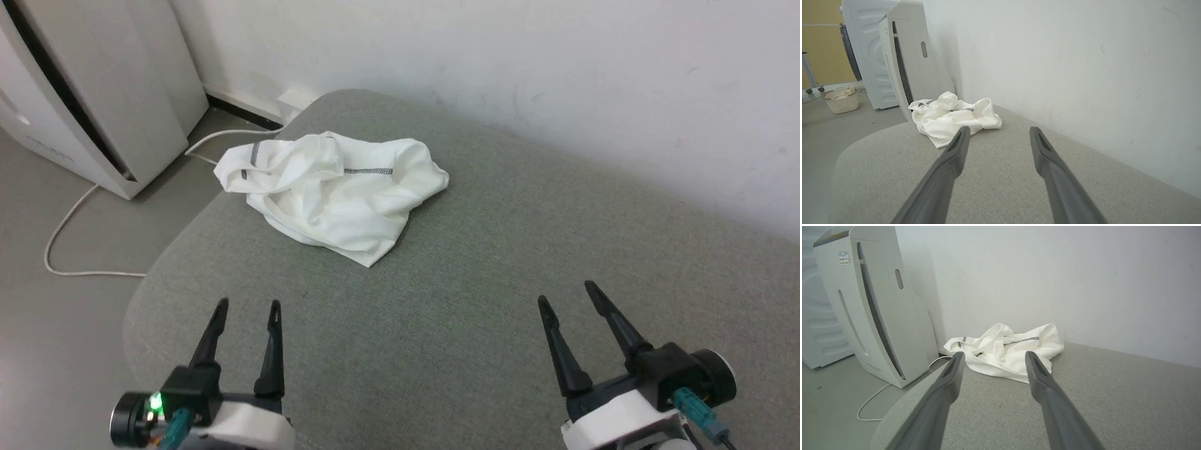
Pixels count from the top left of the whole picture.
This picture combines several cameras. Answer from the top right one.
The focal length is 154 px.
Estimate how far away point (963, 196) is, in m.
0.235
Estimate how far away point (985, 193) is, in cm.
23.8
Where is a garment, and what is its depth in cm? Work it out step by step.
Location: (951, 118)
Edge pixels: (917, 127), (992, 103)
Span in the image = √((992 − 917)² + (127 − 103)²) = 79 px
Real span ≈ 19.8 cm
Depth = focal length × real span / span in the image = 154 × 19.8 / 79 = 38.6 cm
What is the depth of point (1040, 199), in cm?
23.1
